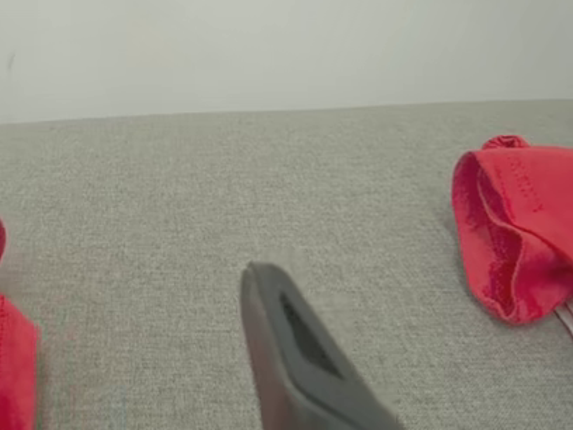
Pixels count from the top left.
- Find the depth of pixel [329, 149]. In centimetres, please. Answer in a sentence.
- Pixel [329, 149] sits 41.1cm from the camera.
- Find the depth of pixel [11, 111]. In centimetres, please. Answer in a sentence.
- Pixel [11, 111] sits 60.4cm from the camera.
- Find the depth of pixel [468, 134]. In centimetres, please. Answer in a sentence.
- Pixel [468, 134] sits 44.6cm from the camera.
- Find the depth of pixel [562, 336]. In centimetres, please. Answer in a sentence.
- Pixel [562, 336] sits 27.6cm from the camera.
